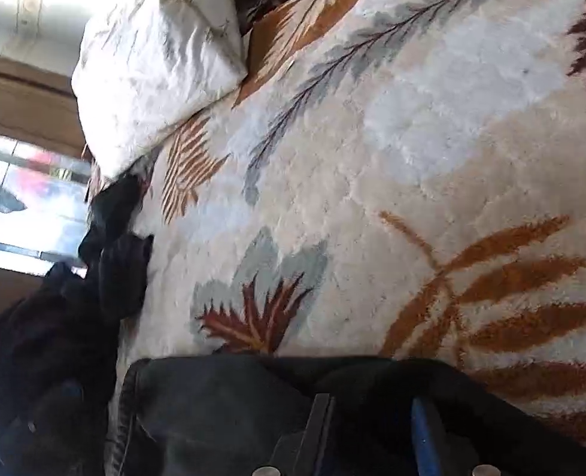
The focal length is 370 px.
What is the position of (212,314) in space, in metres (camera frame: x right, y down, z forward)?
(-0.060, 0.054, 0.262)

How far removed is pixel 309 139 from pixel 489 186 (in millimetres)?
129

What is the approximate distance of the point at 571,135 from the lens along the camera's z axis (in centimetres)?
10.3

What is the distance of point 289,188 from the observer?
22.9 centimetres

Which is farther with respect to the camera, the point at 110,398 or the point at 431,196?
the point at 110,398

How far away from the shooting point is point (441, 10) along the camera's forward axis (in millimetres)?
180

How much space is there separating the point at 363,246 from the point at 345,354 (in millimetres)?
50

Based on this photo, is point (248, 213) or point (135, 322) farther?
point (135, 322)

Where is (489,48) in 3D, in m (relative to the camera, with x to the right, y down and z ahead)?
(0.087, -0.098, 0.144)

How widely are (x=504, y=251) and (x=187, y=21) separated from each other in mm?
360

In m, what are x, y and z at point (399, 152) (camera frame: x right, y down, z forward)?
(0.049, -0.042, 0.167)

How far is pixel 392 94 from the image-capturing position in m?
0.185

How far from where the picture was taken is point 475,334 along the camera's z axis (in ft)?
0.373

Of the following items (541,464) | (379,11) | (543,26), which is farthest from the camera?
(379,11)

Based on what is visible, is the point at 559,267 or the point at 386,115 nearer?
the point at 559,267

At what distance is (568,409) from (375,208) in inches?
4.67

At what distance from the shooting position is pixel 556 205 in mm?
103

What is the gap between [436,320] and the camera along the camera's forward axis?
0.420 feet

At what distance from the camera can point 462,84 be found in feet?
0.492

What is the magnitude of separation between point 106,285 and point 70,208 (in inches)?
30.88

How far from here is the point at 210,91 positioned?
1.163 feet

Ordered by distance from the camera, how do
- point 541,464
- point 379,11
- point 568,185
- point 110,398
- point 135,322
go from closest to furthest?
point 541,464 < point 568,185 < point 379,11 < point 135,322 < point 110,398

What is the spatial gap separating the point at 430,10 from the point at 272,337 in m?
0.220
